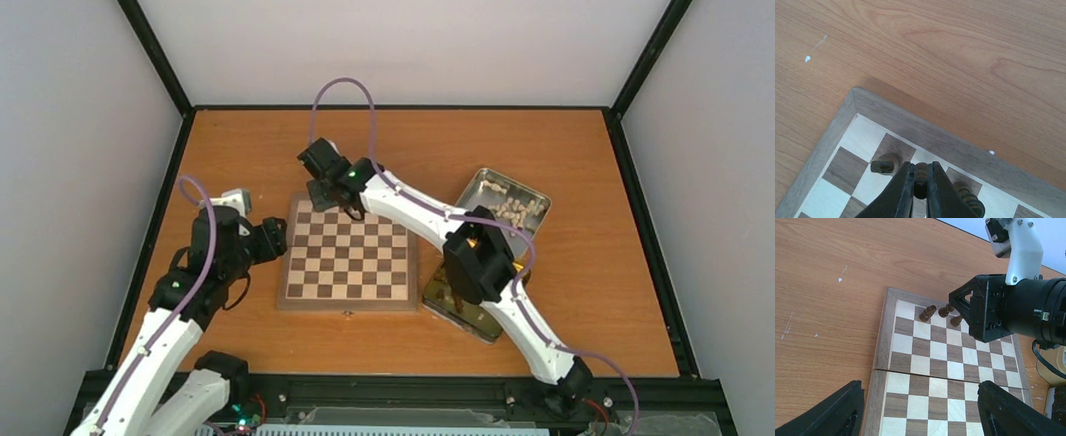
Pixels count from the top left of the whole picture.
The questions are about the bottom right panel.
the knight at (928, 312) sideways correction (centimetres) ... 1.0 right
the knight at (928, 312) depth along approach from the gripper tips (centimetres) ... 19.7
